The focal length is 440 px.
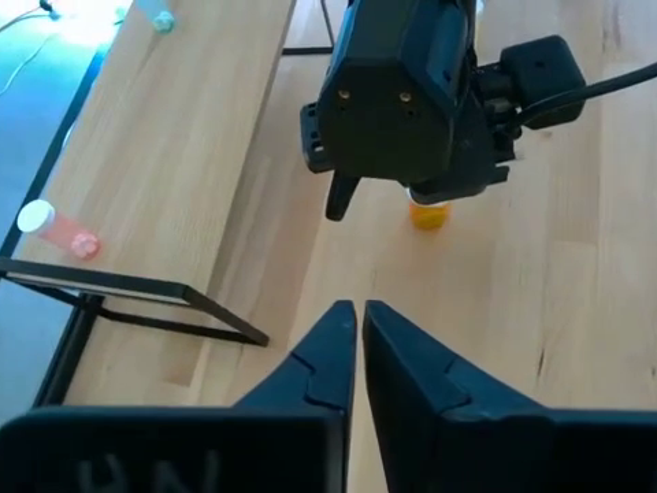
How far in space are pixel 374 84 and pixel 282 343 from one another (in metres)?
0.34

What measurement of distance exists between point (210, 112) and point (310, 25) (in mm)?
307

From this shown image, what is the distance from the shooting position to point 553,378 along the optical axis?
1.293 feet

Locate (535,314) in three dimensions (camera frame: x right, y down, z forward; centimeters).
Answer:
(19.3, 6.3, 41.9)

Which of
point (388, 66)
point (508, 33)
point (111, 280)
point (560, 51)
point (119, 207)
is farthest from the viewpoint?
point (508, 33)

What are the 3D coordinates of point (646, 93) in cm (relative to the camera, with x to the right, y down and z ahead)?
(34.1, -16.3, 48.3)

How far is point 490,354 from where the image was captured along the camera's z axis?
16.25 inches

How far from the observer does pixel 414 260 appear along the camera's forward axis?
46.4 cm

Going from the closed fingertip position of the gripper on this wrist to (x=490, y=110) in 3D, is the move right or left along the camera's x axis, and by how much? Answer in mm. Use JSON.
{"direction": "right", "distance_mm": 85}

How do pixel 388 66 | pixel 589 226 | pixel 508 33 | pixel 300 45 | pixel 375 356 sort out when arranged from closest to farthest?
pixel 375 356, pixel 388 66, pixel 589 226, pixel 508 33, pixel 300 45

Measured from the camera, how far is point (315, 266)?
48.6 cm

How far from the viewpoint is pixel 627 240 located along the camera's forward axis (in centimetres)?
42.8

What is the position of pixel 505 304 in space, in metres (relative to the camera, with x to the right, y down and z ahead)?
(0.169, 0.056, 0.427)

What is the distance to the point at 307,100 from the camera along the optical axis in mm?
579

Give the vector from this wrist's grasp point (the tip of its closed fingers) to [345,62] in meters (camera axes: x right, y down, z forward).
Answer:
(0.000, -0.089, 0.057)

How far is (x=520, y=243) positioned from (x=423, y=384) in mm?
422

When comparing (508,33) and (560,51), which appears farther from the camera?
(508,33)

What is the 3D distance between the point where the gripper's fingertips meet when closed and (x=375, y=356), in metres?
0.02

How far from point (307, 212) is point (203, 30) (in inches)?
8.65

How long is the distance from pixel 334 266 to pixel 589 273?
0.808ft

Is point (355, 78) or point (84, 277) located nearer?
point (355, 78)

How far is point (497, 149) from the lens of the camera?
24.7 centimetres

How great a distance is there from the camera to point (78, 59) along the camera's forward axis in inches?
75.72

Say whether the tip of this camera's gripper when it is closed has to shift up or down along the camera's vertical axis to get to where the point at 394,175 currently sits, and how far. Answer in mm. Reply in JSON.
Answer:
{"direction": "up", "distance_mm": 53}

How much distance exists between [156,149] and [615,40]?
522 millimetres

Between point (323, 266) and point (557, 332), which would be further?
point (323, 266)

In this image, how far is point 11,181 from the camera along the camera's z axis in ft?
5.65
